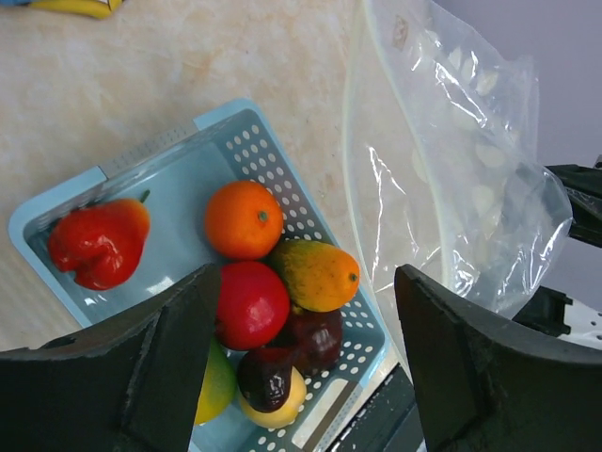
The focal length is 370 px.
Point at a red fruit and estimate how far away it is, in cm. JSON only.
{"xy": [254, 306], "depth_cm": 30.8}
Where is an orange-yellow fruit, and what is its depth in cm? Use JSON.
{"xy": [243, 214], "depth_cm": 33.1}
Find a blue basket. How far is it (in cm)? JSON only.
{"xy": [229, 145], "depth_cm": 37.2}
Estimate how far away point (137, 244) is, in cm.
28.6
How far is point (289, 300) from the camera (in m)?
0.340
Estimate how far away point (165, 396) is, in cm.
9.4
